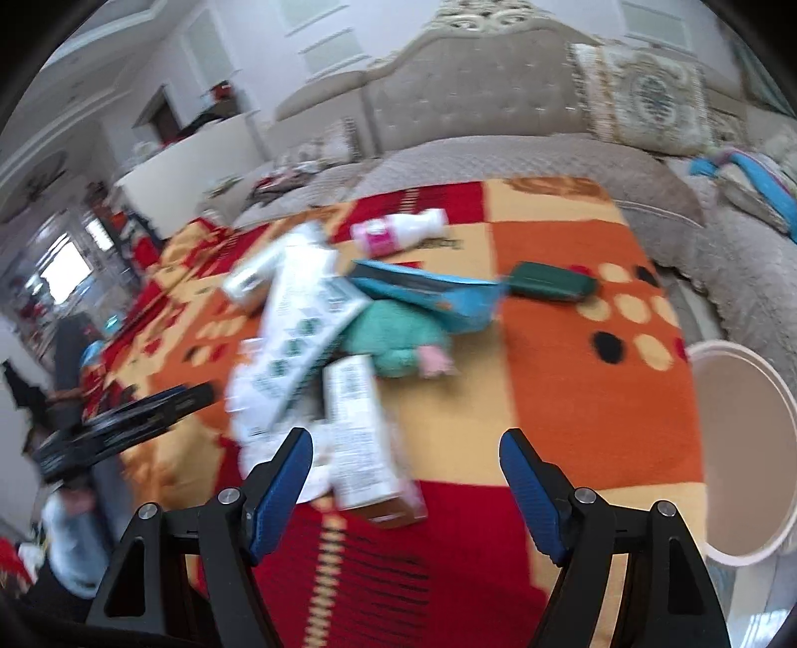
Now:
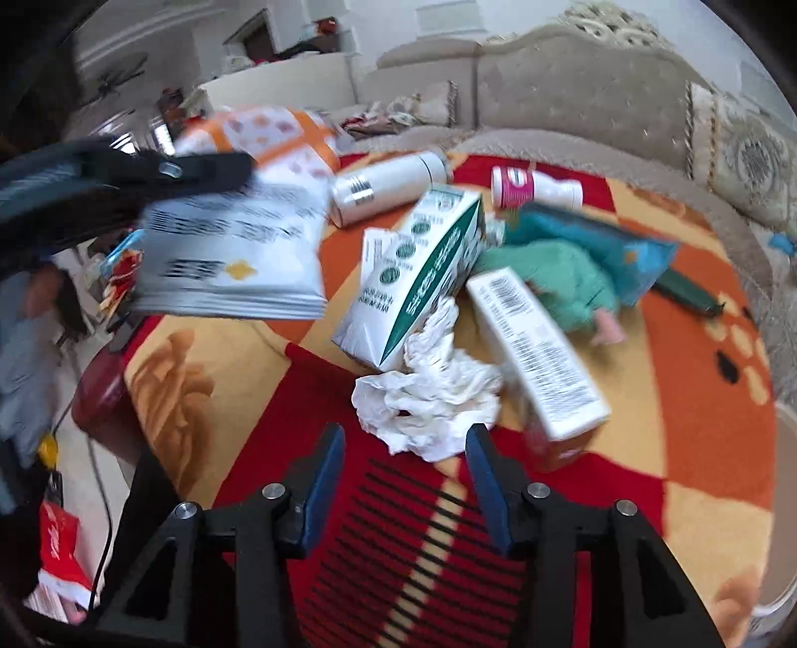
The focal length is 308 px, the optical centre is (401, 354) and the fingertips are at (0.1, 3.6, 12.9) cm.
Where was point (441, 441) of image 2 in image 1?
[310, 486]
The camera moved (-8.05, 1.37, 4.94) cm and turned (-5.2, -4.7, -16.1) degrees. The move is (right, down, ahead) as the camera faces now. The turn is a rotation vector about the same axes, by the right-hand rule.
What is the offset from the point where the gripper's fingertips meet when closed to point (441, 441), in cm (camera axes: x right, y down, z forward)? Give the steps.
Match in image 1: (310, 486)
Lens distortion: too large to triangulate
Depth ≈ 14.3 cm
Right of the camera ≈ 1.9 cm
Down from the camera ≈ 4.2 cm
From the fingertips = (right, down, depth) - fingertips = (1.9, 4.2, 14.3) - (0.1, 3.6, 12.9) = (1.8, 0.6, 1.4) cm
Between the fingers? maybe
